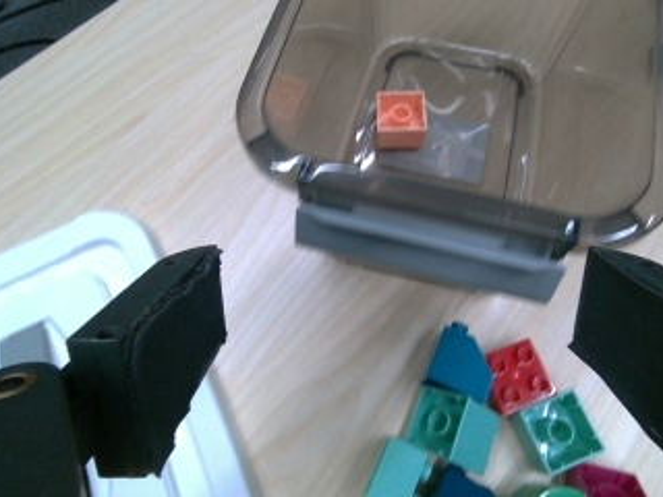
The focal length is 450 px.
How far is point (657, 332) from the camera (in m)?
0.075
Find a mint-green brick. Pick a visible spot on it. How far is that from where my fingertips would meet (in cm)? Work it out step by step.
Where the fingertips would meet: at (398, 278), depth ≈ 11.4 cm
Mint-green brick: at (452, 427), depth ≈ 22.5 cm
Forward = object depth - fingertip depth = 22.5 - 11.4 = 11.1 cm
Right of the fingertips ≈ 3.7 cm
Down from the fingertips ≈ 8.2 cm
Distance = √(forward² + right² + down²) = √(11.1² + 3.7² + 8.2²) = 14.3 cm
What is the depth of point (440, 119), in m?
0.325
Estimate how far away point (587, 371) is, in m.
0.257
